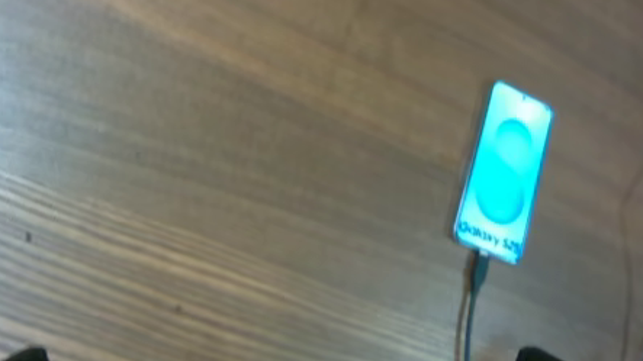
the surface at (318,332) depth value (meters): 0.34
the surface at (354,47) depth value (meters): 0.38
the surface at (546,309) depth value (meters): 0.43
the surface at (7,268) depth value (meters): 0.27
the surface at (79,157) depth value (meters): 0.29
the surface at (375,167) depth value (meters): 0.38
